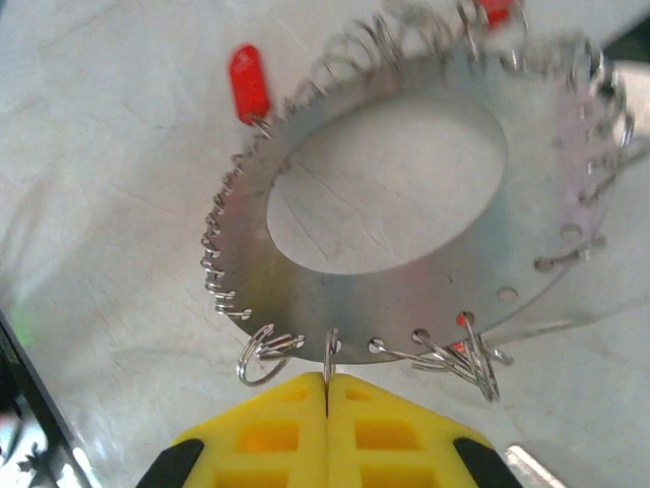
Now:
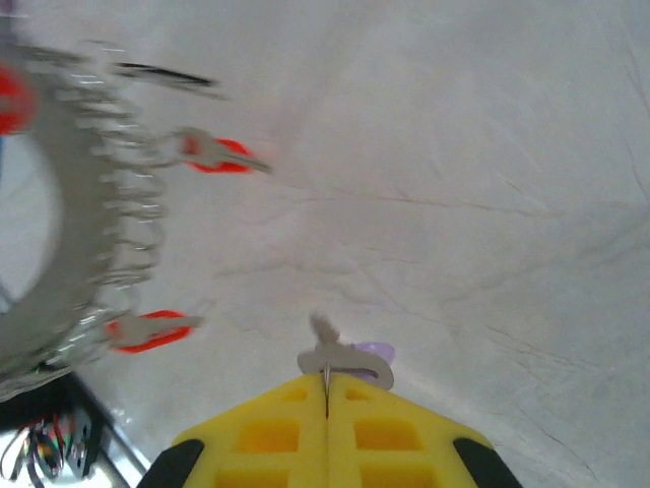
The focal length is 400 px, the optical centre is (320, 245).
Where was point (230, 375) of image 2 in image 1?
hidden
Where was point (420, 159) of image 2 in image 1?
[640, 306]
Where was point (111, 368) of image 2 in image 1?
[88, 384]
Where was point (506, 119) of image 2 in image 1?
out of view
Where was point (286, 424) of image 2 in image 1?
on the gripper
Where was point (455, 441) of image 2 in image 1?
on the gripper
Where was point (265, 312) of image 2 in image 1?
hidden
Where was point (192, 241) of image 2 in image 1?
hidden
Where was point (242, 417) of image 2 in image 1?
on the gripper
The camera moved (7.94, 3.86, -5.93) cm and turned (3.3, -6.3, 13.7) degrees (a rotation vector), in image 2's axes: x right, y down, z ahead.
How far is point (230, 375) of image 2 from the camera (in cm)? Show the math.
In image 1: hidden, so can't triangulate
Depth ≈ 25.5 cm
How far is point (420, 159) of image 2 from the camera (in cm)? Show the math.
In image 1: (640, 306)
Lens distortion: small
With the camera's turn undone = (640, 306) rotated by (-3.3, 6.3, -13.7) degrees = (730, 245)
Shift in x = 730 − 420 = 310 px
Pixels from centre = 730 − 320 = 410 px
Depth = (focal length × move right − pixels from centre × move ahead) / shift = (400 × 7.94 − 410 × (-5.93)) / 310 = (3176 − (-2431.3)) / 310 = 5607.3 / 310 = 18.1 cm
